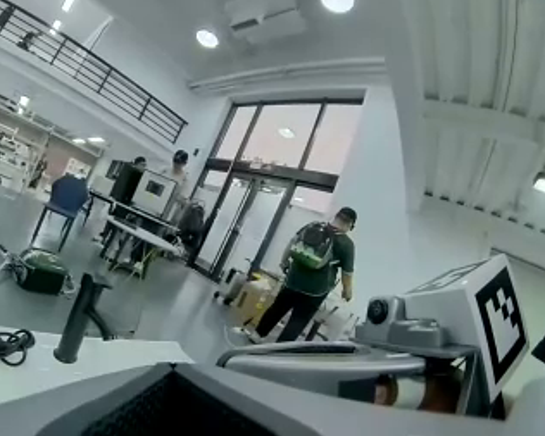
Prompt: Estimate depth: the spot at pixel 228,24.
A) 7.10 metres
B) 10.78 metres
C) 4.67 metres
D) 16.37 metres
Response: C

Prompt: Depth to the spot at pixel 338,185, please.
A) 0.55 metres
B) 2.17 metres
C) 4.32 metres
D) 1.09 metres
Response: C

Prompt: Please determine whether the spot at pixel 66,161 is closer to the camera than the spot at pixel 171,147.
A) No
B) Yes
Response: B

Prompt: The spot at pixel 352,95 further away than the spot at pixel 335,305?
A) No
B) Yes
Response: B

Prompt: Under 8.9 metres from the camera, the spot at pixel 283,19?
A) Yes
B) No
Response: A

